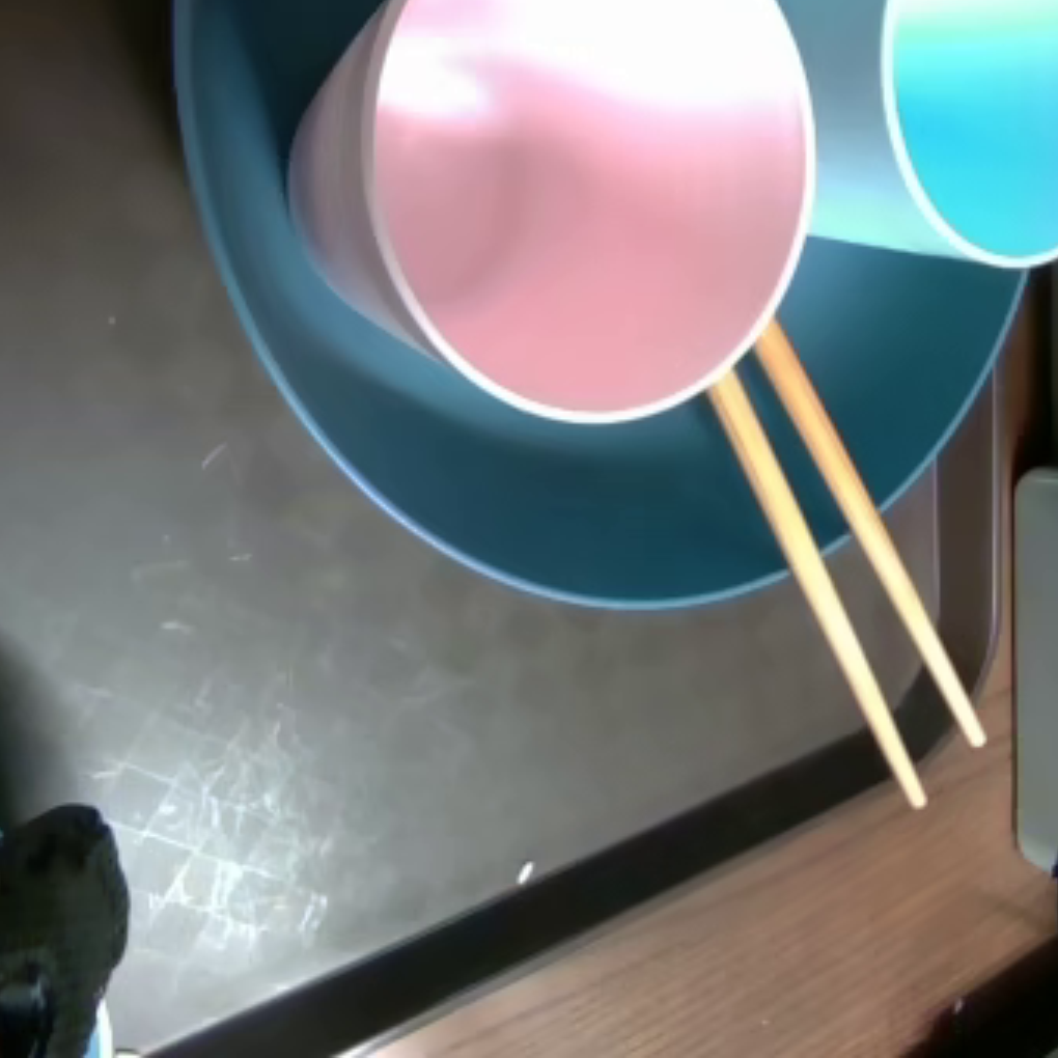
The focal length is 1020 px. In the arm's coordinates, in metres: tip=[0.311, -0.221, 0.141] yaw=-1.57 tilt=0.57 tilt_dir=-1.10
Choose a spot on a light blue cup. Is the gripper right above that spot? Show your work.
Light blue cup: at (981, 42)
Spot straight below the gripper: (242, 529)
Offset right in the picture ≈ 0.138 m
Offset up in the picture ≈ 0.103 m
Picture right, in the arm's axes = (cos(yaw), sin(yaw)) = (cos(-1.57), sin(-1.57)) = (0.001, -1.000)
Picture up, in the arm's axes = (-sin(yaw), cos(yaw)) = (1.000, 0.001)
Move = offset right × picture right + offset up × picture up = 0.138 × (0.001, -1.000) + 0.103 × (1.000, 0.001) = (0.103, -0.138) m
Target = tip + move = (0.311, -0.221) + (0.103, -0.138) = (0.414, -0.359) m
Length of the move = √(0.103² + (-0.138)²) = 0.172 m
Lined up (within 0.02 m)? 0.172 ≥ 0.02, so no
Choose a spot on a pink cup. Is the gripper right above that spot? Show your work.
Pink cup: at (552, 157)
Spot straight below the gripper: (242, 529)
Offset right in the picture ≈ 0.061 m
Offset up in the picture ≈ 0.079 m
Picture right, in the arm's axes = (cos(yaw), sin(yaw)) = (cos(-1.57), sin(-1.57)) = (0.001, -1.000)
Picture up, in the arm's axes = (-sin(yaw), cos(yaw)) = (1.000, 0.001)
Move = offset right × picture right + offset up × picture up = 0.061 × (0.001, -1.000) + 0.079 × (1.000, 0.001) = (0.079, -0.061) m
Target = tip + move = (0.311, -0.221) + (0.079, -0.061) = (0.390, -0.282) m
Length of the move = √(0.079² + (-0.061)²) = 0.100 m
Lined up (within 0.02 m)? 0.100 ≥ 0.02, so no
